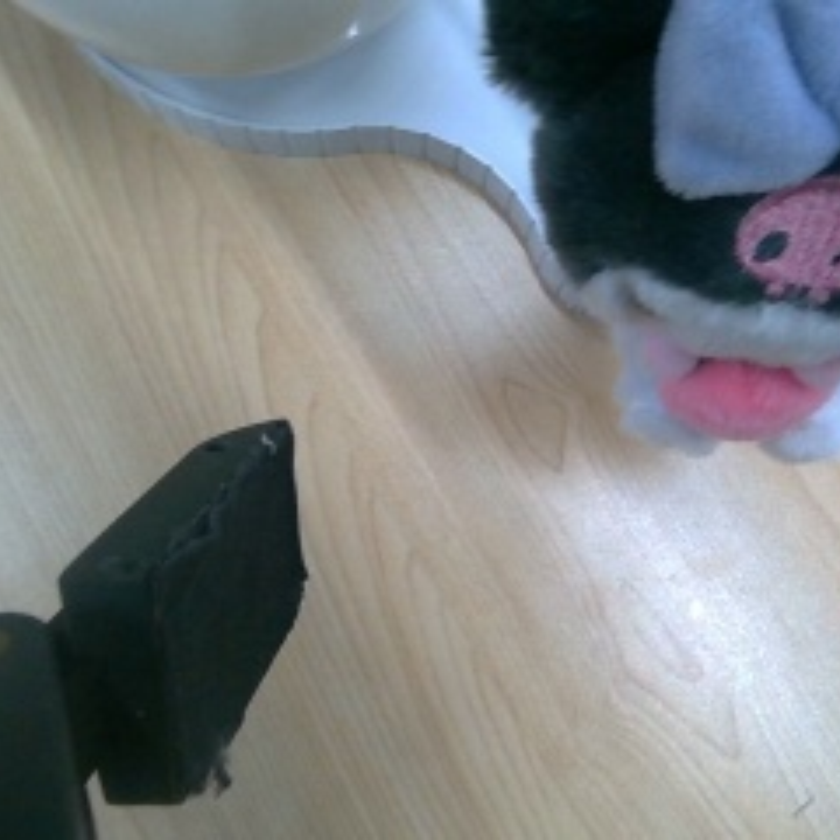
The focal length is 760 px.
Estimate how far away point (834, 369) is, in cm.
12.4
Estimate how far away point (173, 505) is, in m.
0.077
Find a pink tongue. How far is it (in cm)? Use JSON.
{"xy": [743, 400], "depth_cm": 13.3}
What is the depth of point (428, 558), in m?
0.220
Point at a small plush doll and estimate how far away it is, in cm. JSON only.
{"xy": [827, 166], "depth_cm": 8.7}
